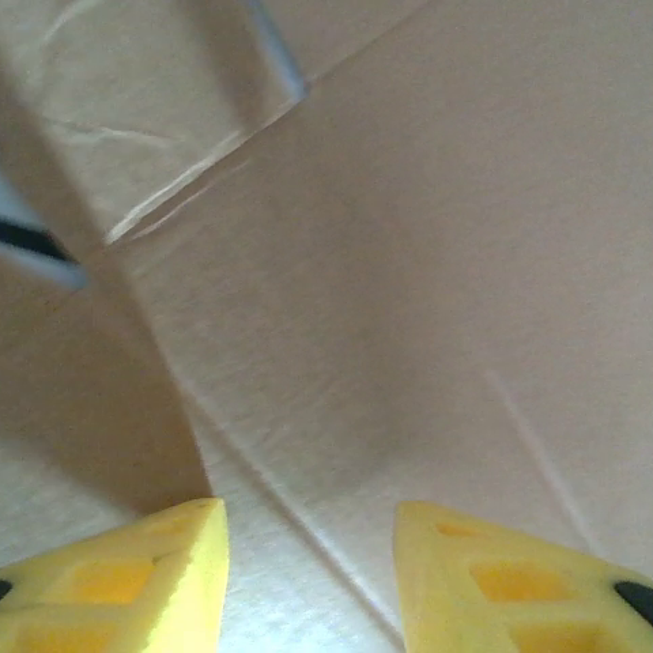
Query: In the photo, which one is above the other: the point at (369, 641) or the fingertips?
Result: the fingertips
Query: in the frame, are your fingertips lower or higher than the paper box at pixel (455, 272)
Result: lower
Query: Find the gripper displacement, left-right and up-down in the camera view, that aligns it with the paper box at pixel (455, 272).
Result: right: 3.0 cm, up: 3.4 cm
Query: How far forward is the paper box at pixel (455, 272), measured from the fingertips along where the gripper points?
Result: roughly 3.5 cm
